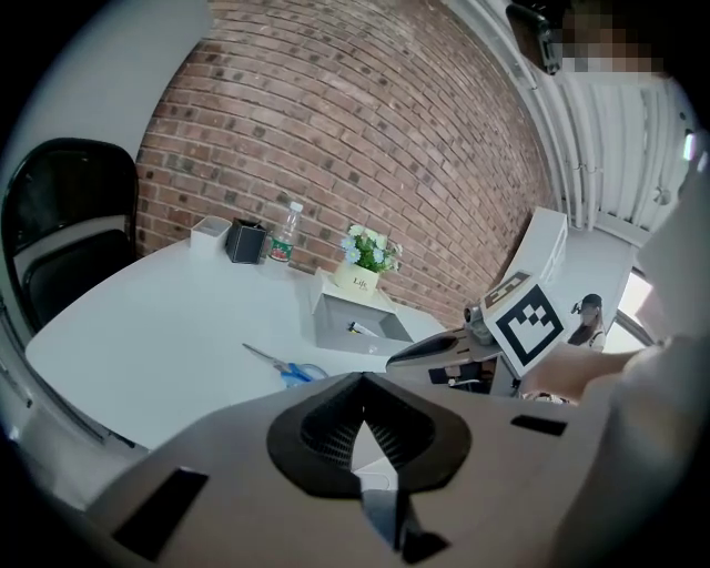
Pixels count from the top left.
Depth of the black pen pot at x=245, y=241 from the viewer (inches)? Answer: 16.9 in
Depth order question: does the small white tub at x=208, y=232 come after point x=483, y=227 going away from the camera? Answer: no
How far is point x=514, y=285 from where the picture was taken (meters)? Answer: 0.127 m
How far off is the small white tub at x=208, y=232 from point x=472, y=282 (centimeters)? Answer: 143.2 cm
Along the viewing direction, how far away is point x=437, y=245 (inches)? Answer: 32.0 in
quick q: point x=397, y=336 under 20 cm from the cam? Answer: no
